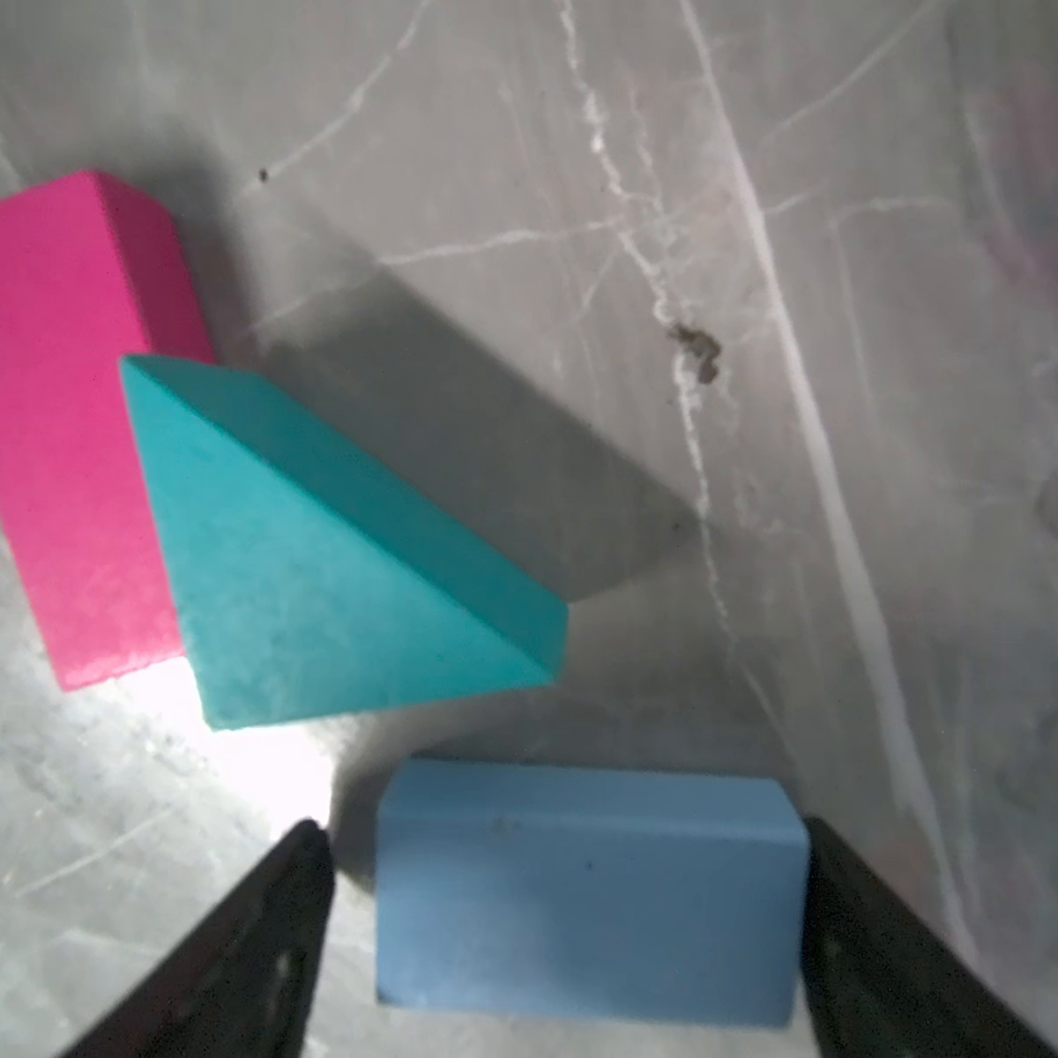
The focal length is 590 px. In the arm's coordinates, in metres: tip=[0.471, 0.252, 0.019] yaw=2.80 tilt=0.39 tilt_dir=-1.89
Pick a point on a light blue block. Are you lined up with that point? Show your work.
Light blue block: pixel (582, 897)
Where the gripper would land: (556, 864)
Offset right in the image ≈ 0.002 m
Offset up in the image ≈ 0.005 m (measured parallel to the ground, though from here the point appears below the landing spot)
Image right, in the arm's axes = (cos(yaw), sin(yaw)) = (cos(2.80), sin(2.80)) = (-0.942, 0.335)
Image up, in the arm's axes = (-sin(yaw), cos(yaw)) = (-0.335, -0.942)
Move = offset right · image right + offset up · image up = 0.002 · (-0.942, 0.335) + 0.005 · (-0.335, -0.942) = (-0.004, -0.004) m
New position = tip + move = (0.471, 0.252) + (-0.004, -0.004) = (0.467, 0.248) m
Distance to move = √((-0.004)² + (-0.004)²) = 0.006 m
Lined up (within 0.02 m)? 0.006 < 0.02, so yes
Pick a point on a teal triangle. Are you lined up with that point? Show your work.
Teal triangle: pixel (328, 569)
Where the gripper would land: (556, 864)
Offset right in the image ≈ -0.027 m
Offset up in the image ≈ 0.048 m
Image right, in the arm's axes = (cos(yaw), sin(yaw)) = (cos(2.80), sin(2.80)) = (-0.942, 0.335)
Image up, in the arm's axes = (-sin(yaw), cos(yaw)) = (-0.335, -0.942)
Move = offset right · image right + offset up · image up = -0.027 · (-0.942, 0.335) + 0.048 · (-0.335, -0.942) = (0.009, -0.054) m
New position = tip + move = (0.471, 0.252) + (0.009, -0.054) = (0.480, 0.198) m
Distance to move = √(0.009² + (-0.054)²) = 0.055 m
Lined up (within 0.02 m)? 0.055 ≥ 0.02, so no
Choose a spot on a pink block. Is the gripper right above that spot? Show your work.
Pink block: pixel (50, 428)
Where the gripper would land: (556, 864)
Offset right in the image ≈ -0.067 m
Offset up in the image ≈ 0.062 m
Image right, in the arm's axes = (cos(yaw), sin(yaw)) = (cos(2.80), sin(2.80)) = (-0.942, 0.335)
Image up, in the arm's axes = (-sin(yaw), cos(yaw)) = (-0.335, -0.942)
Move = offset right · image right + offset up · image up = -0.067 · (-0.942, 0.335) + 0.062 · (-0.335, -0.942) = (0.042, -0.081) m
New position = tip + move = (0.471, 0.252) + (0.042, -0.081) = (0.513, 0.171) m
Distance to move = √(0.042² + (-0.081)²) = 0.091 m
Lined up (within 0.02 m)? 0.091 ≥ 0.02, so no
